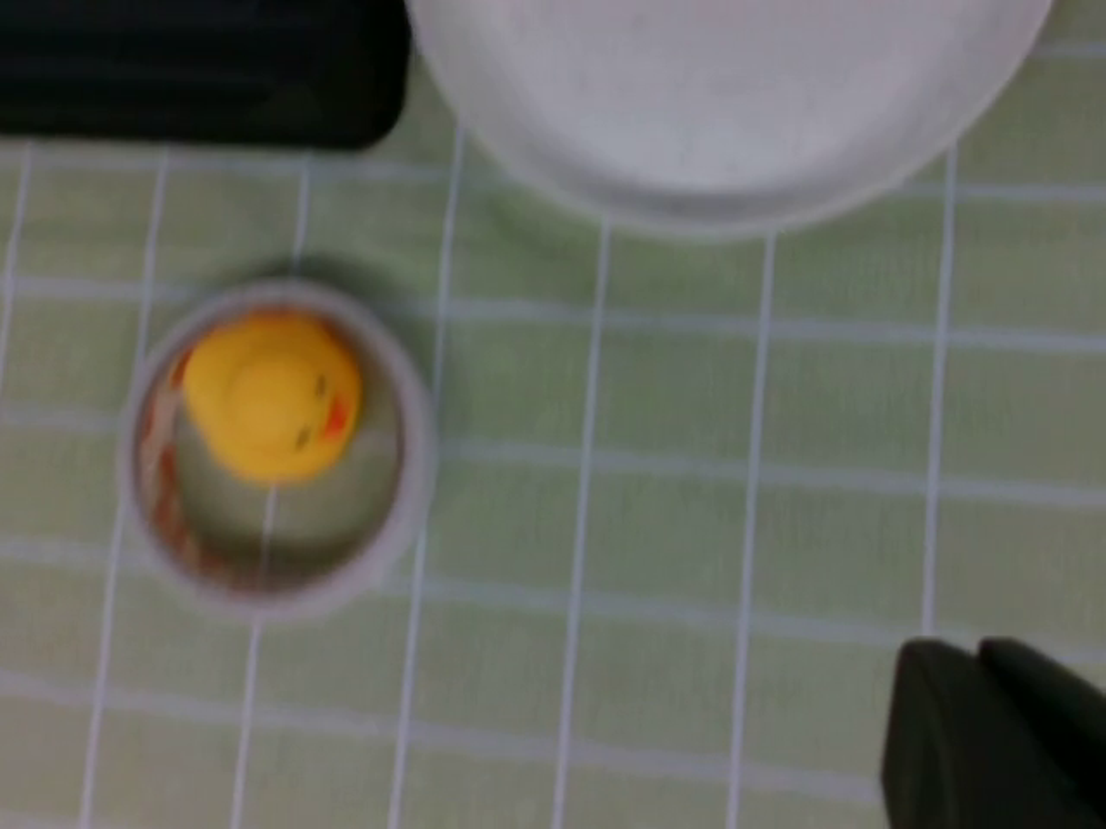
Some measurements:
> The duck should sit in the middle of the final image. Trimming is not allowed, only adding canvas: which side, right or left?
left
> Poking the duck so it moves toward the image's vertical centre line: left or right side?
left
